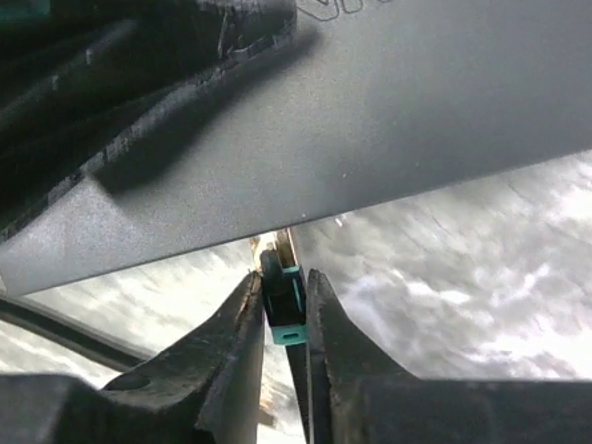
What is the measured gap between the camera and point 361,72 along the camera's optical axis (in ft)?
0.388

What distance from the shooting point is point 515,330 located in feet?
0.511

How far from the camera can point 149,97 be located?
101 mm

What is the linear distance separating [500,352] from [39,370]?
16.1 centimetres

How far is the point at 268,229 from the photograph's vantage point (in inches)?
5.11

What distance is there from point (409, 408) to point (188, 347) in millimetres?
65

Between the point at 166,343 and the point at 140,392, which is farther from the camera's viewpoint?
the point at 166,343

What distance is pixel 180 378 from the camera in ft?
0.247

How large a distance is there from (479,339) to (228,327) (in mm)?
92

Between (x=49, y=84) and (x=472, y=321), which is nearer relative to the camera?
(x=49, y=84)

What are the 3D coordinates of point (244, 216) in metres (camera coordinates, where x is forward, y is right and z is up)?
(0.129, -0.013, 0.001)

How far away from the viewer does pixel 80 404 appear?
3.8cm

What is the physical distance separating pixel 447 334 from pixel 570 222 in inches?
1.90

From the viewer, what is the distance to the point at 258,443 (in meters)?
0.181

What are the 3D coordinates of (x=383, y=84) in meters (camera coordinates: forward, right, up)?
(0.118, 0.020, 0.031)

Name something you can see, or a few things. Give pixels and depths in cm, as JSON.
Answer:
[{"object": "single plug", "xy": [289, 317], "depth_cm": 13.8}]

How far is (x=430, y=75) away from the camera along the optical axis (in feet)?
0.384

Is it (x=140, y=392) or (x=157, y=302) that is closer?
(x=140, y=392)
